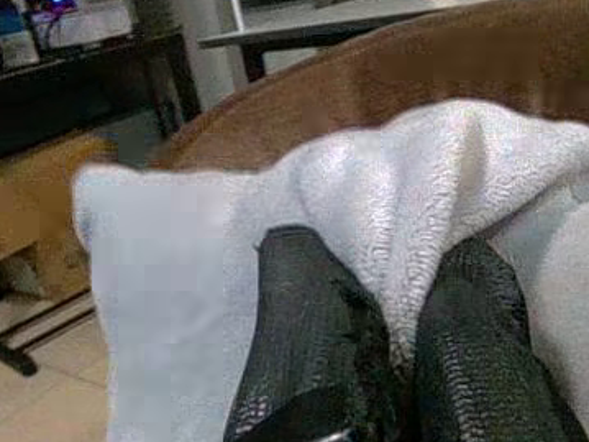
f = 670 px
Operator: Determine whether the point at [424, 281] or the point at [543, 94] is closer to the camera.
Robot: The point at [424, 281] and the point at [543, 94] differ in depth, and the closer of them is the point at [424, 281].
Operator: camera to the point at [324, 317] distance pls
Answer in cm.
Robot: The camera is separated from the point at [324, 317] by 7.0 cm.
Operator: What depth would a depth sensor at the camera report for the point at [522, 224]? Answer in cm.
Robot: From where the picture was taken, the point at [522, 224] is about 9.2 cm away.
